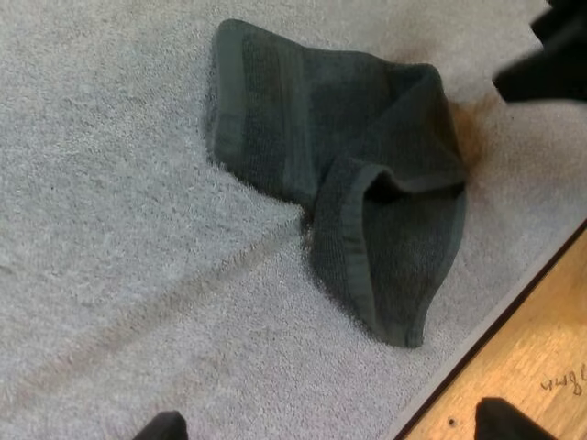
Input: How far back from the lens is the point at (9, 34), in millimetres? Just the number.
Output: 338
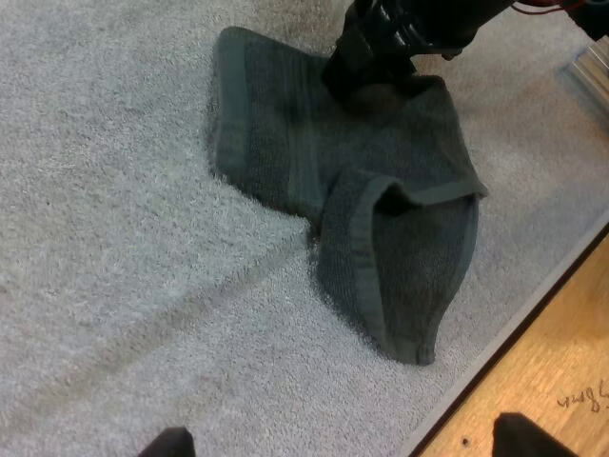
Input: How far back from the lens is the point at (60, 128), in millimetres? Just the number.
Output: 331
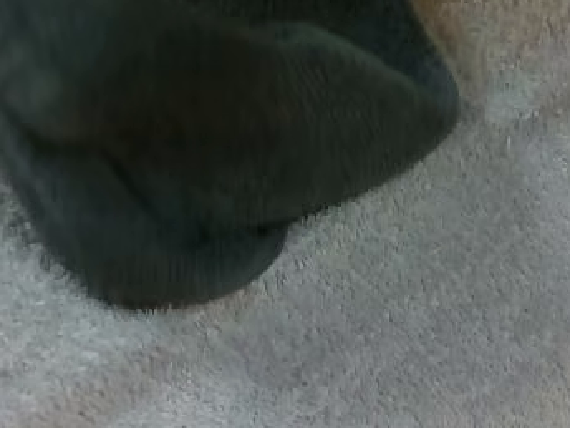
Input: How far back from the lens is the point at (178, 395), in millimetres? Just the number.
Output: 315
